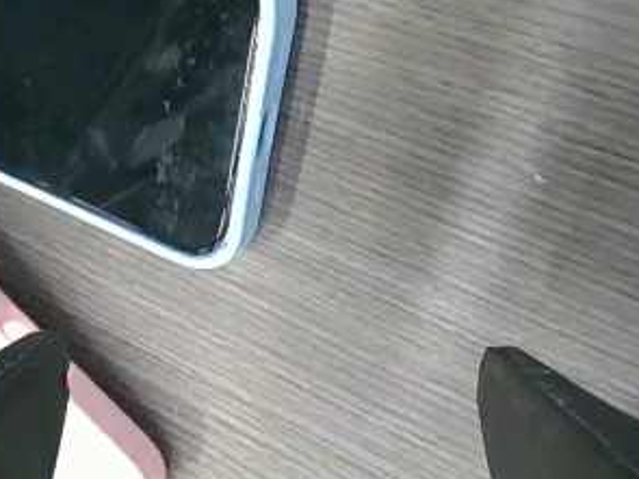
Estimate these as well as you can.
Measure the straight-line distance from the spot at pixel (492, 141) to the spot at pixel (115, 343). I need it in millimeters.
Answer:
Just about 122 millimeters.
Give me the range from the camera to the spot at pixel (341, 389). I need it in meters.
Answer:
The spot at pixel (341, 389) sits about 0.203 meters away.
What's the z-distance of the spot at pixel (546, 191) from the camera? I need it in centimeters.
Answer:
Estimated at 16.5 centimeters.
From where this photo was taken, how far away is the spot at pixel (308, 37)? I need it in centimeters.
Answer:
The spot at pixel (308, 37) sits about 17.7 centimeters away.
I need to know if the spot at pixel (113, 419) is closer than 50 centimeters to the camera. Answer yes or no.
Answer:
Yes
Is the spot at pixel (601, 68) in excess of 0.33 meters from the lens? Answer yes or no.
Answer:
No
